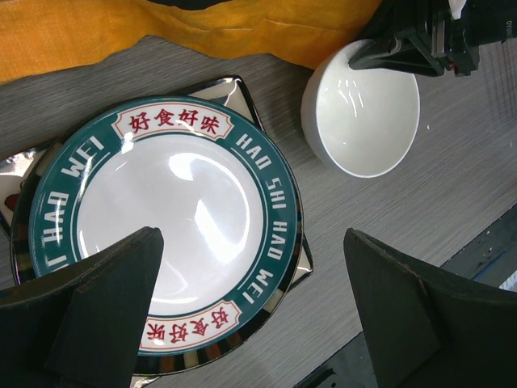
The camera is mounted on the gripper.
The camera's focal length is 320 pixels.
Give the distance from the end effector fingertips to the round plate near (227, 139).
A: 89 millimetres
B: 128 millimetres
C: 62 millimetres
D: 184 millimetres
B
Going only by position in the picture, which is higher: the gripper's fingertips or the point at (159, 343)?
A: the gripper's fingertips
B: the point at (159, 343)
A
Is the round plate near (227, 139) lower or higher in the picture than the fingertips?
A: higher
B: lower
A
